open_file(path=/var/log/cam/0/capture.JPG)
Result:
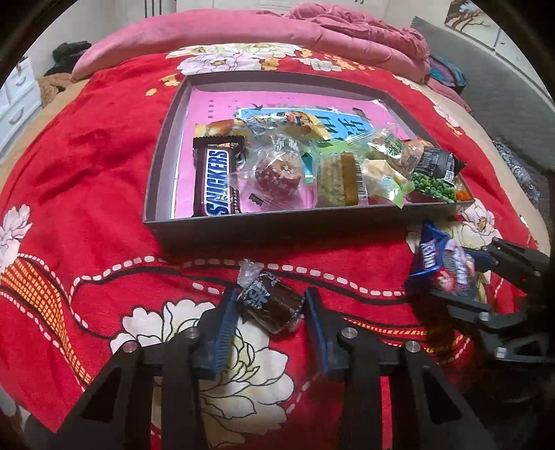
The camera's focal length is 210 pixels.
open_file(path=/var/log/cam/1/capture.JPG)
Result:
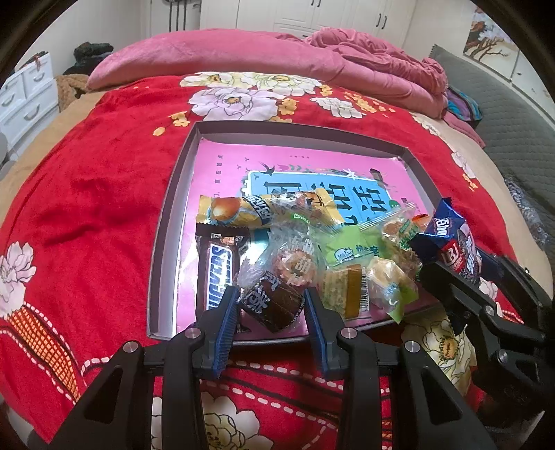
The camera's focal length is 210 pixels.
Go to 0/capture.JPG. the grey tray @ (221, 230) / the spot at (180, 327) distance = 0.06 metres
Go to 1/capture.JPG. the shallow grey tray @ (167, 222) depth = 0.15 metres
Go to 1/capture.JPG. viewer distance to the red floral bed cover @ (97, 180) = 0.17 metres
